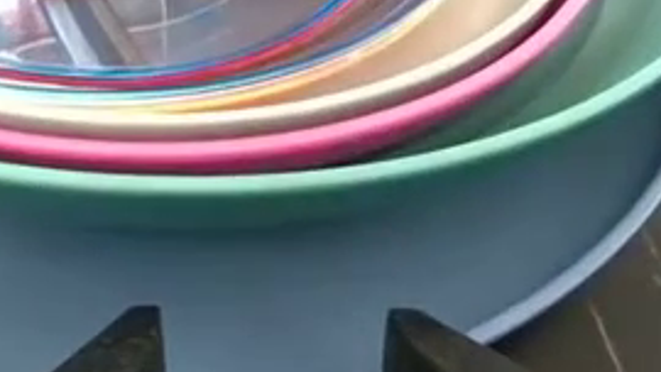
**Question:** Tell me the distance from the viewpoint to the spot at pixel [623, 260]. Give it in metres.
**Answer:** 0.168

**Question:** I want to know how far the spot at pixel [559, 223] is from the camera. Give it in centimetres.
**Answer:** 15.6

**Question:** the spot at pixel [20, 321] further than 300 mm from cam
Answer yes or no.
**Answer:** no

